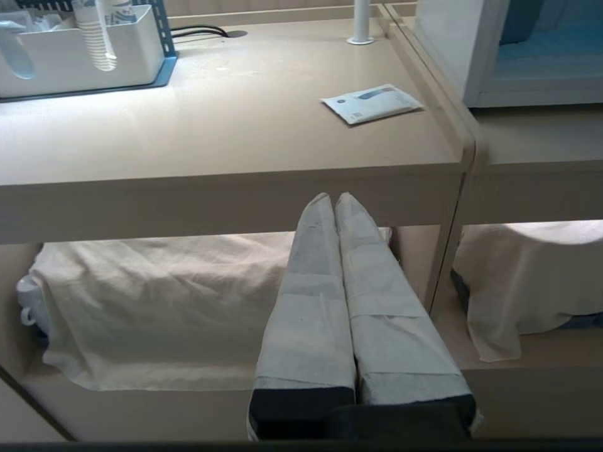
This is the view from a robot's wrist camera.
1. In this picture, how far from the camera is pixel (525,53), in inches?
23.7 inches, roughly.
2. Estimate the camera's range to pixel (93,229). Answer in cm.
55.0 centimeters from the camera.
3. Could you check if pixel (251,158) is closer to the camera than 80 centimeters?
yes
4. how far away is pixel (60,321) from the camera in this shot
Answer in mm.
Its depth is about 834 millimeters.
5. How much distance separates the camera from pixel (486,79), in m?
Close to 0.539 meters.
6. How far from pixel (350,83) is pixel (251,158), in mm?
I'd say 275 millimeters.
